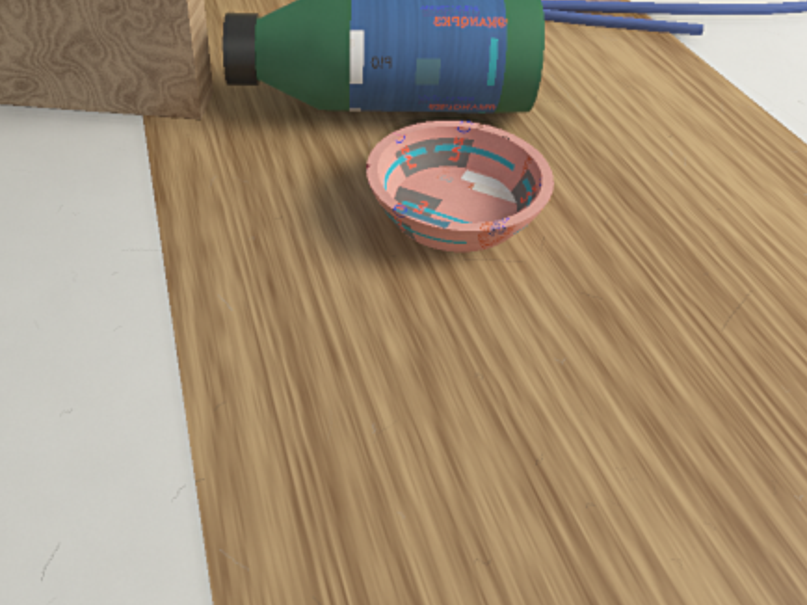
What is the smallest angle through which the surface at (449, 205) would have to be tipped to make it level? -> 0°.
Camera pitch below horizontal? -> 45°.
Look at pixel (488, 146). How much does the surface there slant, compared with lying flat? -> 66°.
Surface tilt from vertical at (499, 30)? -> 47°.
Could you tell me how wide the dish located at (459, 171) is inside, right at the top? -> 6 cm.
